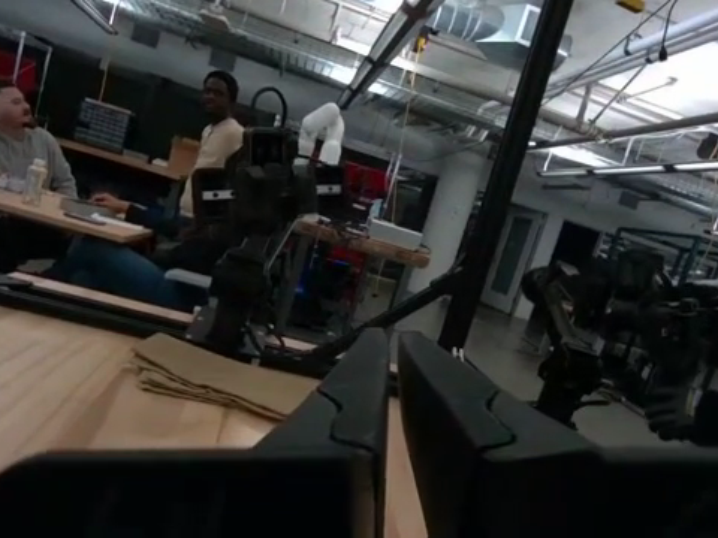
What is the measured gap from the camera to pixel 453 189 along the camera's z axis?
546.8 cm

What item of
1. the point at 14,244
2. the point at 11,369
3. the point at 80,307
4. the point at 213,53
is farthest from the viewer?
the point at 213,53

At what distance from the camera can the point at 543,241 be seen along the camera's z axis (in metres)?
5.667

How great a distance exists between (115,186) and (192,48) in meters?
1.612

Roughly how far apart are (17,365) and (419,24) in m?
3.377

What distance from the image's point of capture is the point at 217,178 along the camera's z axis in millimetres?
559

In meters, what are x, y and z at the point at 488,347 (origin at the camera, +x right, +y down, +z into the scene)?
(1.434, 0.874, 5.404)

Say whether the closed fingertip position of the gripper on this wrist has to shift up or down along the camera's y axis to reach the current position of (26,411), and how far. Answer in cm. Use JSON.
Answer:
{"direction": "down", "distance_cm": 12.0}

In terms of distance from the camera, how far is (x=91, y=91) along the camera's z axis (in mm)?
4578

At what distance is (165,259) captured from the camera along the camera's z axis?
195.7 centimetres

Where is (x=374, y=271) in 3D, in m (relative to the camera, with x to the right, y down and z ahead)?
(0.123, 0.019, 3.910)

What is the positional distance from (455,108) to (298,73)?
172.5 centimetres

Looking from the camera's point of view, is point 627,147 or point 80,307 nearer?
point 80,307

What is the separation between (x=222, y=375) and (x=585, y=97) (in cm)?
517.1

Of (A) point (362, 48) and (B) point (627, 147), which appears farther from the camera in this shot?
(B) point (627, 147)

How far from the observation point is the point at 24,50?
413.9cm

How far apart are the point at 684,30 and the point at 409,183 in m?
2.726

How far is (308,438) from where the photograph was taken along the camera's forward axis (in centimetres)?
6.1

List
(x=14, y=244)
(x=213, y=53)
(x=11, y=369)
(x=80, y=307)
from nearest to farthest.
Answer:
1. (x=11, y=369)
2. (x=80, y=307)
3. (x=14, y=244)
4. (x=213, y=53)

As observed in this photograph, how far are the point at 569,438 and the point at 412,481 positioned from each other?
547mm

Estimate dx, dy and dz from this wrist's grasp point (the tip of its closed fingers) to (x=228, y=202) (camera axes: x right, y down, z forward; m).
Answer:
(-0.161, -0.098, 0.456)

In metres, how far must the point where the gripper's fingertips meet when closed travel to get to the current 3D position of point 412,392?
0.018

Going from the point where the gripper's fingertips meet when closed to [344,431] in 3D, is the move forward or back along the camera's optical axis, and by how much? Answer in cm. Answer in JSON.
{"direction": "back", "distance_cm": 4.7}

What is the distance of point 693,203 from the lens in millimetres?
5560

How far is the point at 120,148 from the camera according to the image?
4.535 metres

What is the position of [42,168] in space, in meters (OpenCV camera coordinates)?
(-1.343, -0.428, 2.013)

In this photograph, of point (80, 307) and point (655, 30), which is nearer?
point (80, 307)
